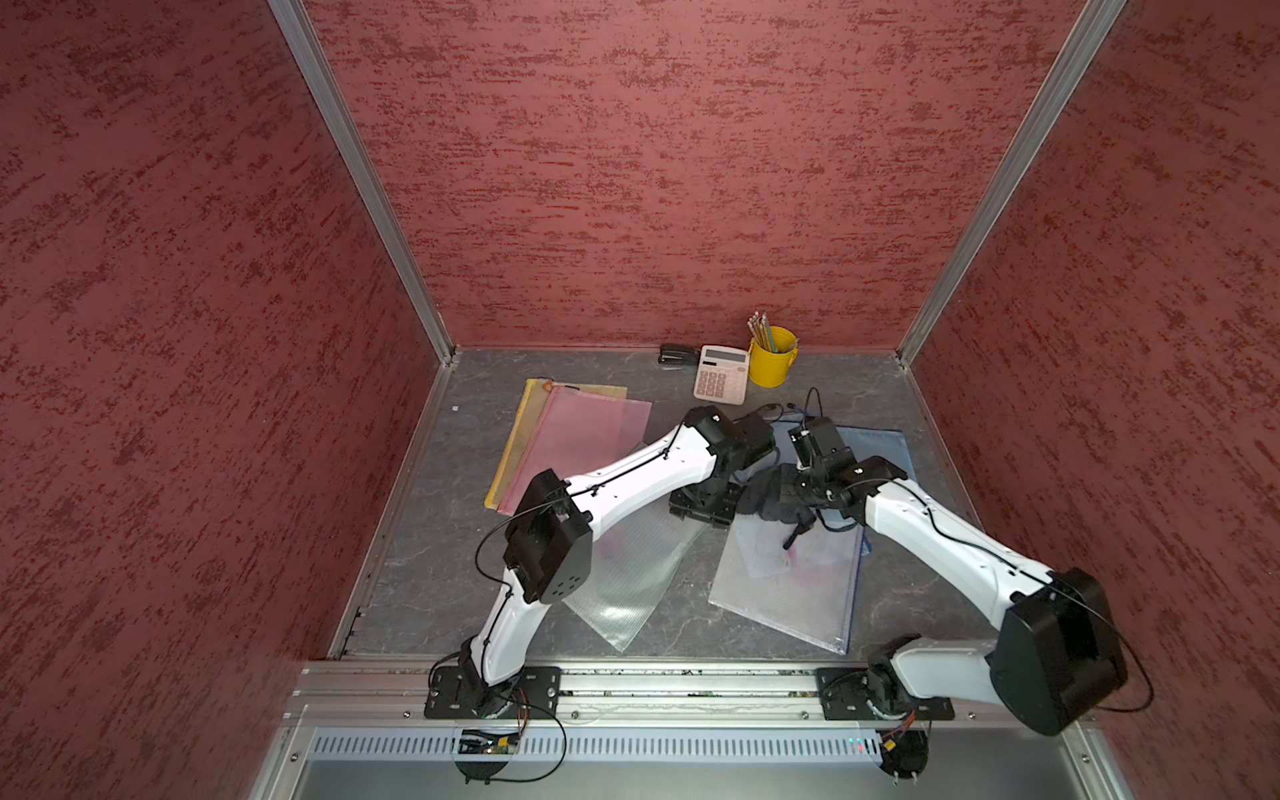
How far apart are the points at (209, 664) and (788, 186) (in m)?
1.146
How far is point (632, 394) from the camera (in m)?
1.144
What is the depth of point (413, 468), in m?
1.051
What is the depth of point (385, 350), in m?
0.999
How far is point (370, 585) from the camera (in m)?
0.888
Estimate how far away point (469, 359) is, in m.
1.208
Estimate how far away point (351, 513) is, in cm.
89.4
